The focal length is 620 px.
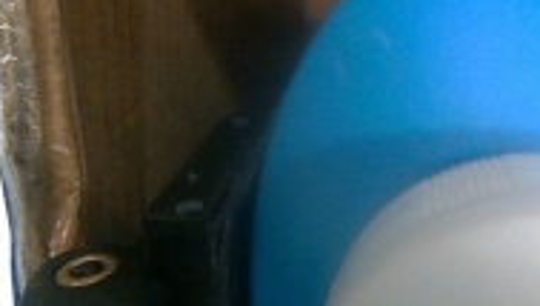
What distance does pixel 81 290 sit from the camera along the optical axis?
71 mm

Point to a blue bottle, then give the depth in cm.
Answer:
(507, 92), 6.4 cm

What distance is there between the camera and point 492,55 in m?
0.064

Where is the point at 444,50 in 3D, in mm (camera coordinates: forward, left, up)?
(65, -19, 11)

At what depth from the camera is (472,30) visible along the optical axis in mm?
65

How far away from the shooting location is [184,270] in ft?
0.252

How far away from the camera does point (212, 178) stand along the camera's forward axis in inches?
3.25

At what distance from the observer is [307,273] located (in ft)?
0.246

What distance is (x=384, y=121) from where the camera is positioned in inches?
2.68

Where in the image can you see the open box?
(135, 21)

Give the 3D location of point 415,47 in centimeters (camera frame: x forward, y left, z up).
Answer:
(6.7, -1.6, 1.2)

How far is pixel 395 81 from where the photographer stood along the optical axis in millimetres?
68
